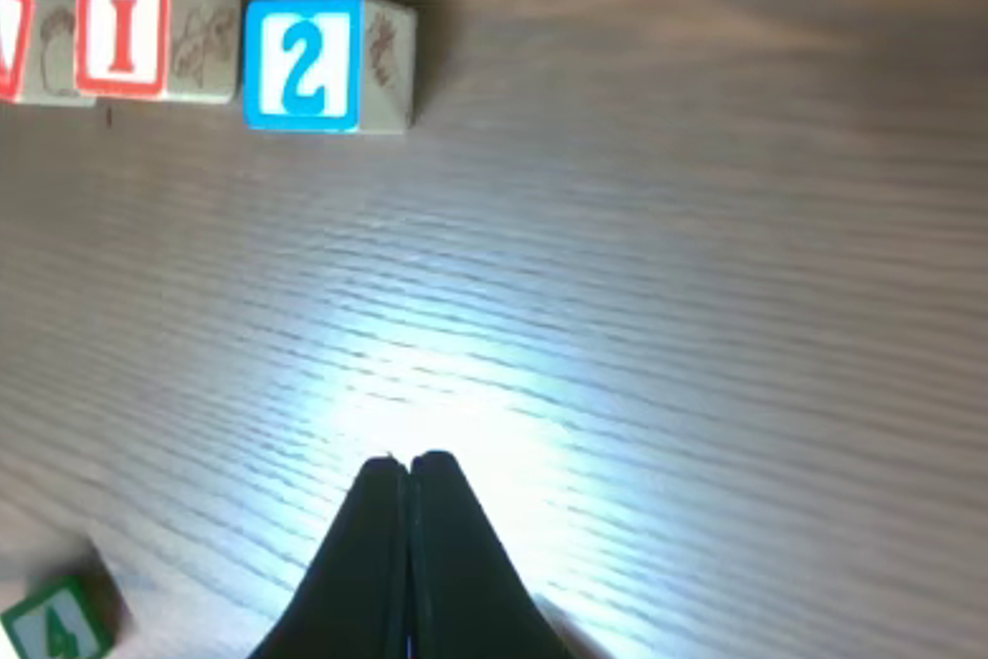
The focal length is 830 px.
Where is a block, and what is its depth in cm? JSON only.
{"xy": [330, 51], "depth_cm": 18.1}
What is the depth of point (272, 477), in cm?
23.5
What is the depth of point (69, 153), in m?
0.255
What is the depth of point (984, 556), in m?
0.166
